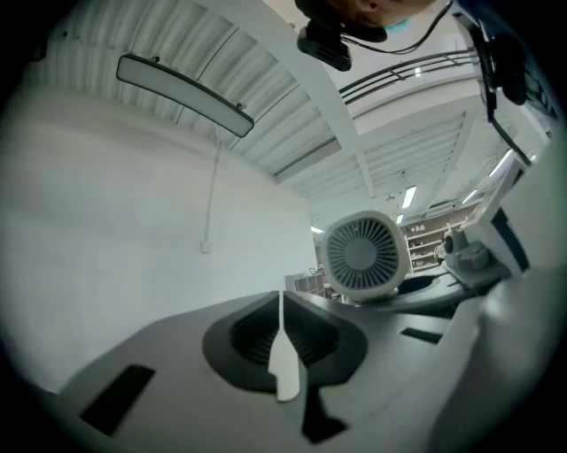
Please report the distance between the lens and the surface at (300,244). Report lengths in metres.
approx. 2.099 m
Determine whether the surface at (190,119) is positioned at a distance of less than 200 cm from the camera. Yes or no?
yes
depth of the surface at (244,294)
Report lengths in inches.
approx. 44.7 in
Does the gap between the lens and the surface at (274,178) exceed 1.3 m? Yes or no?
yes
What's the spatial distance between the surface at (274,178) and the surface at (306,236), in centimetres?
approx. 113.5 cm
